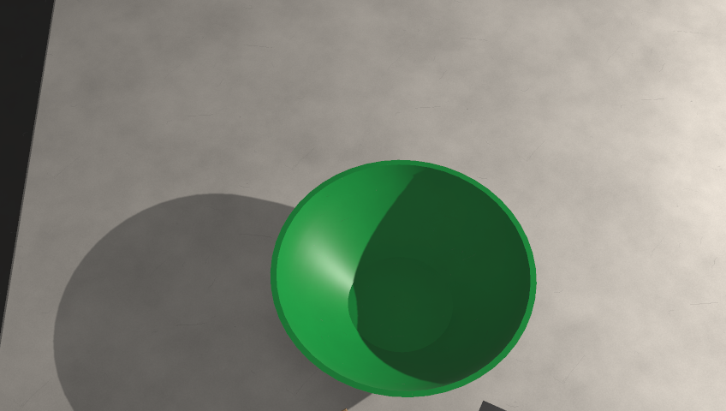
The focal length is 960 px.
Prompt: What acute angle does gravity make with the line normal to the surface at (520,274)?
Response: ~56°.

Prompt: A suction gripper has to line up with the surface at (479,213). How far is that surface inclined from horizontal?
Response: ~52°.

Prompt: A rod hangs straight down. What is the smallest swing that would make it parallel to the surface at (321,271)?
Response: ~47°.

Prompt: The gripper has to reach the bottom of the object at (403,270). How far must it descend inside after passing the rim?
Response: ~2 inches.

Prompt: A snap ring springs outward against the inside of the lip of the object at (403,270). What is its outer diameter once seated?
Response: ~6 inches.

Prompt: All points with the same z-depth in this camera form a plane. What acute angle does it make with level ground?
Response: ~31°.

